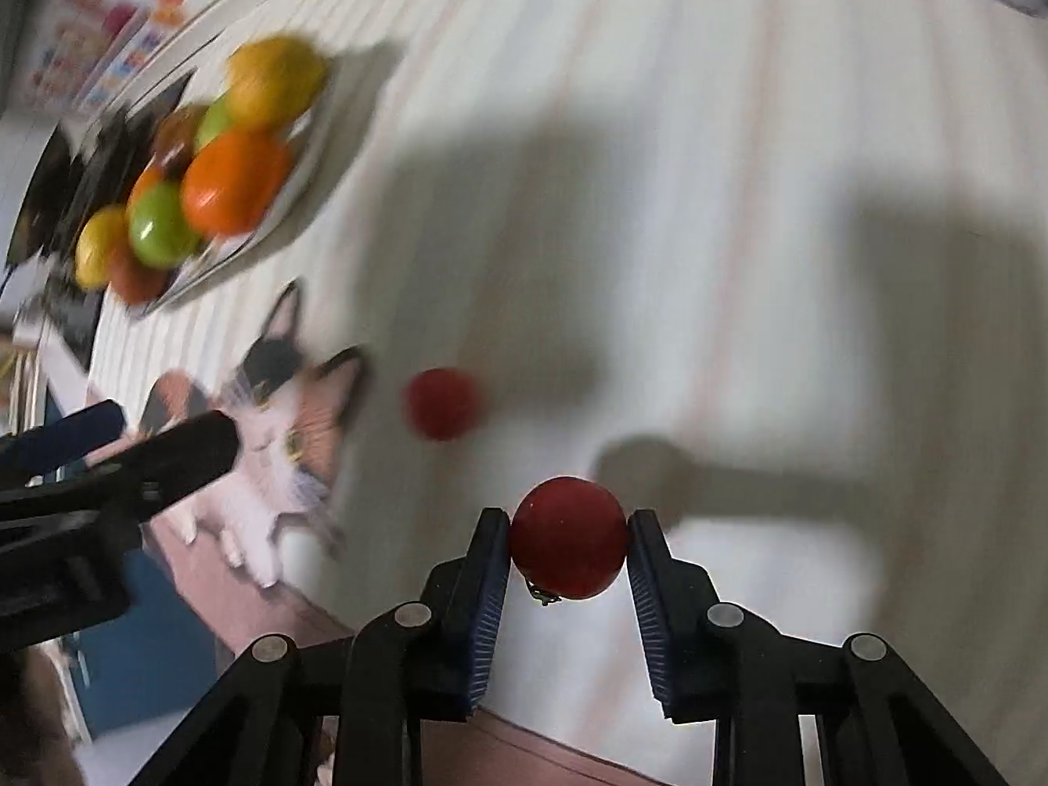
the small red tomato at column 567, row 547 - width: 3 cm.
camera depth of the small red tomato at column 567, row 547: 11 cm.
